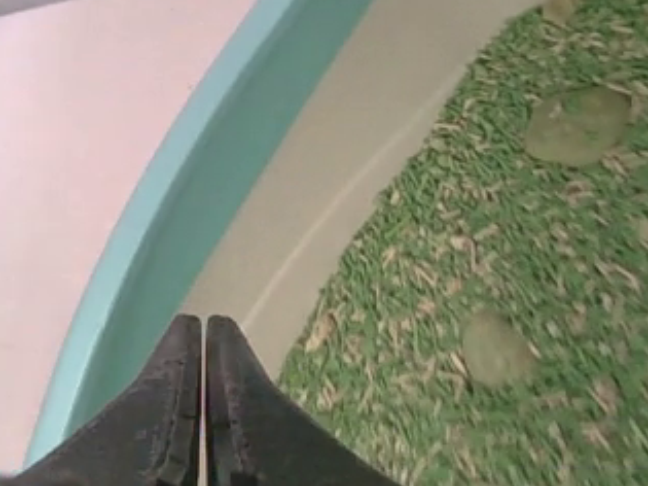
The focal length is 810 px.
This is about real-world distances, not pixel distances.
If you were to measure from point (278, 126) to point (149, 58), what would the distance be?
23.9 cm

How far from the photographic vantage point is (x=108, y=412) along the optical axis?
9.5 centimetres

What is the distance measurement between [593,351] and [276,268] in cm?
12.3

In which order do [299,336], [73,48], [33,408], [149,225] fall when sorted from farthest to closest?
[73,48]
[33,408]
[299,336]
[149,225]

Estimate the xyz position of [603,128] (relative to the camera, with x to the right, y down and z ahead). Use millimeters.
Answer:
(102, -42, 314)

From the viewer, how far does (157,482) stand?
75mm

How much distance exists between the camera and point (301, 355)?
34.2 cm

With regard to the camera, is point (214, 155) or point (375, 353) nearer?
point (214, 155)

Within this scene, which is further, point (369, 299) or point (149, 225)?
point (369, 299)

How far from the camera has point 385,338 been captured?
327 mm

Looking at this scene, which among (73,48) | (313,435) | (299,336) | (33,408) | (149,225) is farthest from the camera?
(73,48)

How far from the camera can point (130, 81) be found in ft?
1.588

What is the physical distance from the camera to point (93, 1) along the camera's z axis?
1.721 ft

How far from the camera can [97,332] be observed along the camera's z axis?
9.13 inches

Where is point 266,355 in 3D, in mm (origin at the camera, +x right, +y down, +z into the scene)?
(-25, 48, 346)

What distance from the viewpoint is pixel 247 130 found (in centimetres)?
25.3

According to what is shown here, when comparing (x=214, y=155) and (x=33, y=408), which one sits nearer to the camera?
(x=214, y=155)

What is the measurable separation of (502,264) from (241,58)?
13.8 cm

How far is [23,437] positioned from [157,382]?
1.207 ft

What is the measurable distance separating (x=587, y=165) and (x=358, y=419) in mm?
128

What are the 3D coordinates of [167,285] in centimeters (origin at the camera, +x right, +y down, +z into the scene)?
(-5.1, 1.4, 25.9)

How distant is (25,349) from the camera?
0.452m

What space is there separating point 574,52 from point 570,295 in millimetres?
99
